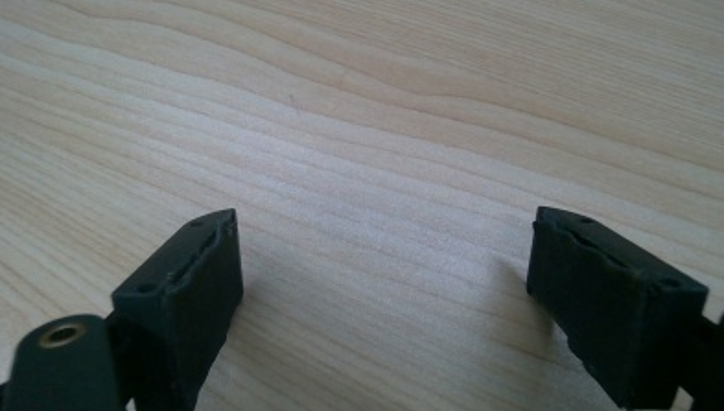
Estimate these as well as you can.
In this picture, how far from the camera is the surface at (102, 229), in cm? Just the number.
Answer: 11.4
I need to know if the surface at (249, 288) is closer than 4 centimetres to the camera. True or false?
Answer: false
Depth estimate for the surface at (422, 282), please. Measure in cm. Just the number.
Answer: 11.0
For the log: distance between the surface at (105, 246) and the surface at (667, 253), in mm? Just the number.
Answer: 160
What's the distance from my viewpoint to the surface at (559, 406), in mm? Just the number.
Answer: 97
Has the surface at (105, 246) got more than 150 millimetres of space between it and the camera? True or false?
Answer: false
